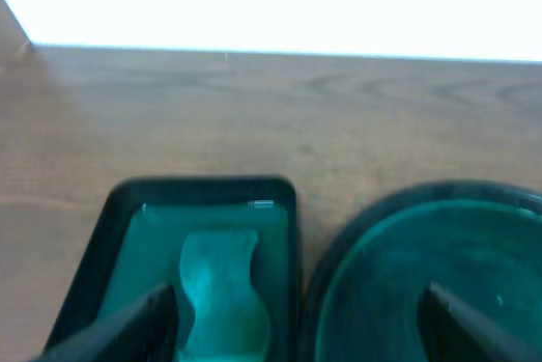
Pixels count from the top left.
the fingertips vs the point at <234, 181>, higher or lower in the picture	lower
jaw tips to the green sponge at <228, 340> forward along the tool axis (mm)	109
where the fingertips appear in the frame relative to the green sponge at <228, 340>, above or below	above
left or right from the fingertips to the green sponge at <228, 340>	left
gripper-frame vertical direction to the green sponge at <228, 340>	down
